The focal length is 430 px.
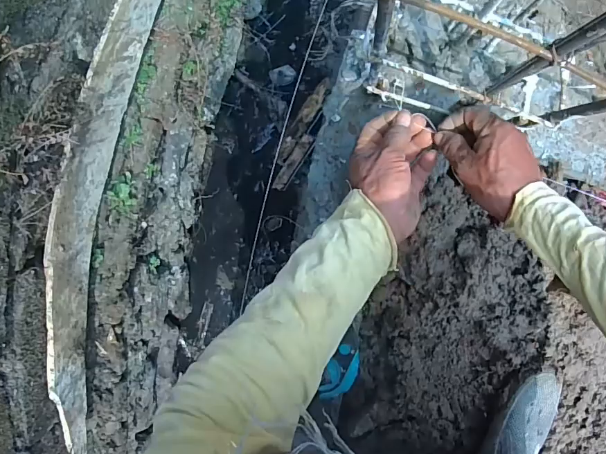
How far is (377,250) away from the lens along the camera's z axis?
14.46 inches

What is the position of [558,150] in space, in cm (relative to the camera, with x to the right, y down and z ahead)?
(35.1, -11.4, 51.2)

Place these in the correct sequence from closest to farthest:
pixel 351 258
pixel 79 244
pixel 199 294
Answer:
1. pixel 351 258
2. pixel 79 244
3. pixel 199 294

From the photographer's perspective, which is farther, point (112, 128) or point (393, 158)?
point (112, 128)

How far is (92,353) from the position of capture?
0.763 meters

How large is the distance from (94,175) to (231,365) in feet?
1.700

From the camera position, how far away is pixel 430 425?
0.518 m

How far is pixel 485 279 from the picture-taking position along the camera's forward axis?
1.691ft

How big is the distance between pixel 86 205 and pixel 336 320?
52.5 centimetres

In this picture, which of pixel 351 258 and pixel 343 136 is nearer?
pixel 351 258

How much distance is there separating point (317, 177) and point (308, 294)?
227 millimetres

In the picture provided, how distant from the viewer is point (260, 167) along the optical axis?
1.140m

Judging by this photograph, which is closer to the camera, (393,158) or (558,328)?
(393,158)

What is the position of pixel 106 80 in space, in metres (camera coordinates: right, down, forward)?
(-0.334, -0.239, 0.623)

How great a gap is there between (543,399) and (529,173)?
348mm

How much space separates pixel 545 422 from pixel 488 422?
0.087 meters

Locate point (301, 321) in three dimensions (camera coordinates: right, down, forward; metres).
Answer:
(-0.003, 0.073, 0.326)

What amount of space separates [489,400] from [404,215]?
12.95 inches

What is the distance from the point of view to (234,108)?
3.680 feet

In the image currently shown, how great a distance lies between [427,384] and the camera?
0.532 metres

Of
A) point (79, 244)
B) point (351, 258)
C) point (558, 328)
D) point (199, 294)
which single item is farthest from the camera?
point (199, 294)

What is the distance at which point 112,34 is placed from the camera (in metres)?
0.594

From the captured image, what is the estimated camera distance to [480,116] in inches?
14.30
